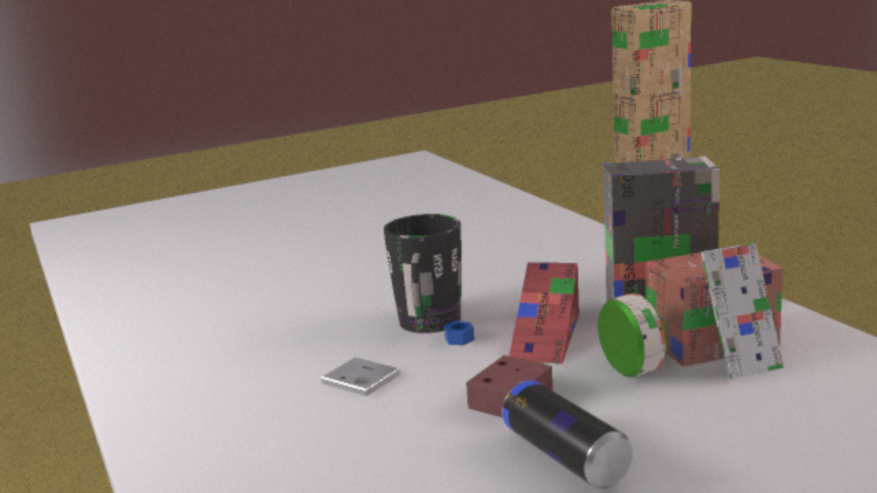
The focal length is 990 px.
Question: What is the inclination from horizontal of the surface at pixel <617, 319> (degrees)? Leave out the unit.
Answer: 90

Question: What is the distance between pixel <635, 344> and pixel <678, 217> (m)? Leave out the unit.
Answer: 0.206

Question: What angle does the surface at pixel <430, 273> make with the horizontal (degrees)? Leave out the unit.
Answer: 86

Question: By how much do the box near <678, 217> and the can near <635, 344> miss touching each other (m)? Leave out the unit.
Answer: 0.090

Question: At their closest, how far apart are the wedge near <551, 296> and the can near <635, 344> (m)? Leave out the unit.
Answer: 0.045

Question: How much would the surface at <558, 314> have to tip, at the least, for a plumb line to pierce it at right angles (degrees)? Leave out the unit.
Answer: 25

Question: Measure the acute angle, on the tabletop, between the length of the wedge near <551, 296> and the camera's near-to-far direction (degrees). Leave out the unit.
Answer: 17

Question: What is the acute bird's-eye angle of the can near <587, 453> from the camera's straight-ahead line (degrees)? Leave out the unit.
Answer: 29

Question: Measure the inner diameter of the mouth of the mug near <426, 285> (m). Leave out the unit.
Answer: 0.086

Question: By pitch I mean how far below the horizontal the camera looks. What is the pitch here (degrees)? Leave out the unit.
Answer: 19

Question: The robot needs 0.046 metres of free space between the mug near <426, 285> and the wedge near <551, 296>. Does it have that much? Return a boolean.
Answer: true

